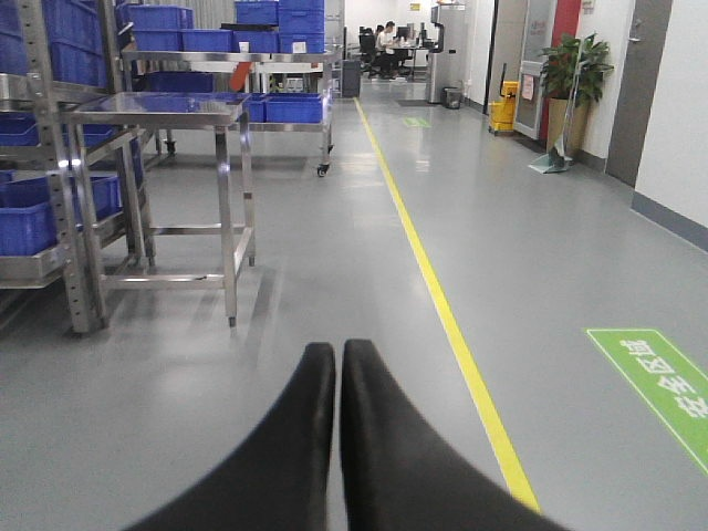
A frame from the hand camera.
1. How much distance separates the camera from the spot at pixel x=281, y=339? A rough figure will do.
193 centimeters
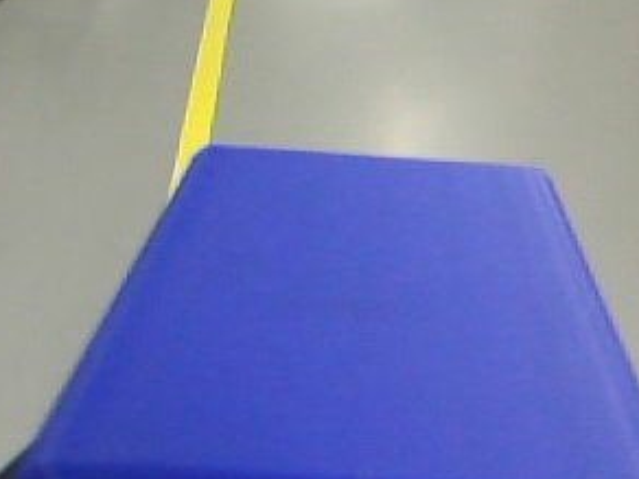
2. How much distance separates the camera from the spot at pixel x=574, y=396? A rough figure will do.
9 centimeters
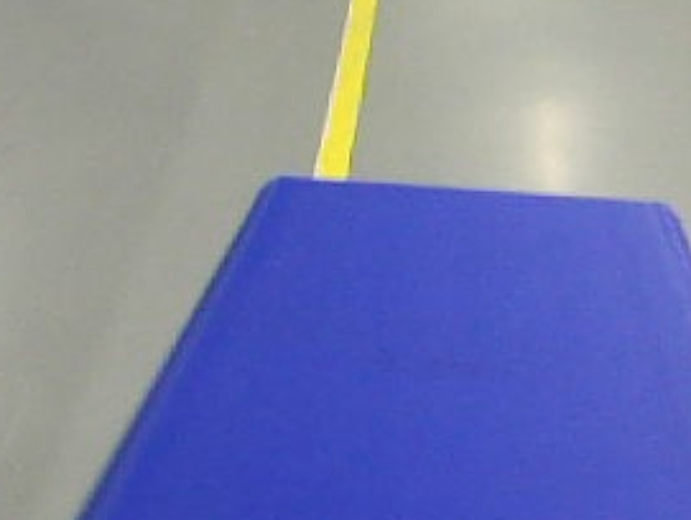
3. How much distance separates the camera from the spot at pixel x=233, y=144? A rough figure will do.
216 centimeters
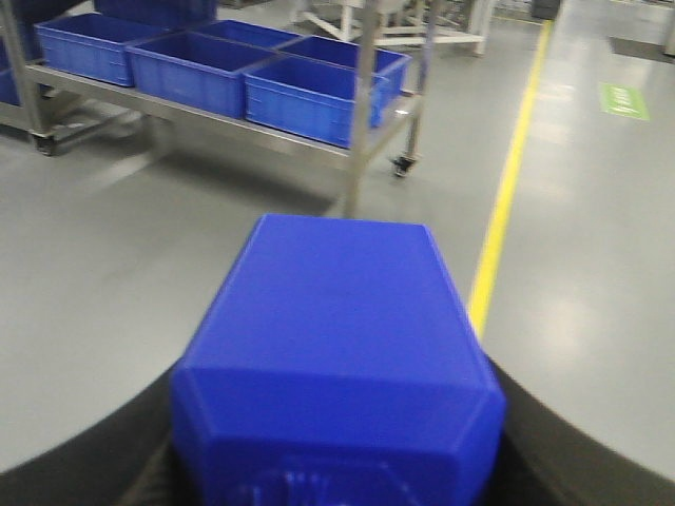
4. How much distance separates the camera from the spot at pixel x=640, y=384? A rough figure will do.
150 centimeters
